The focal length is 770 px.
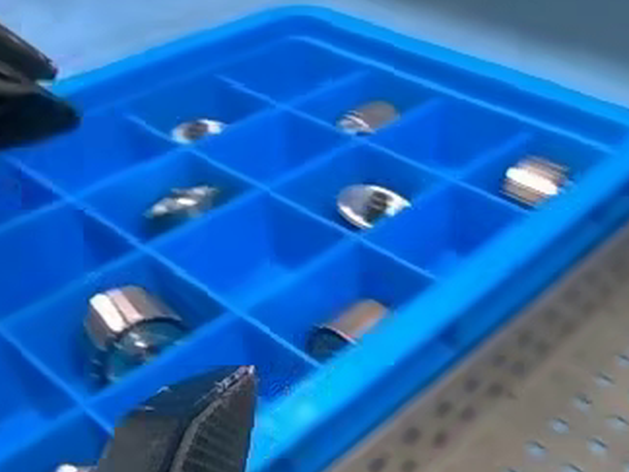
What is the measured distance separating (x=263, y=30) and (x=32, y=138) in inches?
7.39

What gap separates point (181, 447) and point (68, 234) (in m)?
0.25

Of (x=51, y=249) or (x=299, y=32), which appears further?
(x=299, y=32)

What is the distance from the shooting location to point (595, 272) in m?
0.29

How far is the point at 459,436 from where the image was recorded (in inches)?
9.99

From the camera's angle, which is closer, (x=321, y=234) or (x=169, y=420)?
(x=169, y=420)

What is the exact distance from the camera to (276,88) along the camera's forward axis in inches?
16.72

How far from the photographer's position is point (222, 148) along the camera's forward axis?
35.5 centimetres

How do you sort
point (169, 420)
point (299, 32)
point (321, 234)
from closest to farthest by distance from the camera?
point (169, 420), point (321, 234), point (299, 32)

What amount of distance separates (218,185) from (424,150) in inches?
4.06

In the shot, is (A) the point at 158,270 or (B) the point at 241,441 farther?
(A) the point at 158,270

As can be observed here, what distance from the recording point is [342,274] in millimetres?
283

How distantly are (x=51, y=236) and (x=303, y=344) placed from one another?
4.35 inches

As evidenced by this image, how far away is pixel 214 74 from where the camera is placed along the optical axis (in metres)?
0.40

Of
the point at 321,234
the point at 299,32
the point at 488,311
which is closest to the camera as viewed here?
the point at 488,311

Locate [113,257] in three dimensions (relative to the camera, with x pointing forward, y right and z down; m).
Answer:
(0.307, -0.078, 0.009)

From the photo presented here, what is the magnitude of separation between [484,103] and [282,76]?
121 mm

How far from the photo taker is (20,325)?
255 millimetres

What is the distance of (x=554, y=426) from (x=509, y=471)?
0.089ft

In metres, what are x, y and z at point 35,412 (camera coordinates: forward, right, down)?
(0.263, -0.094, 0.060)

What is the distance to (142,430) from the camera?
0.08m

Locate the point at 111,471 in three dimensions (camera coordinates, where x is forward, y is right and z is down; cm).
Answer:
(7.1, -1.9, 2.2)

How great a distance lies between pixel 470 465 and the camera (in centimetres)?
24.7
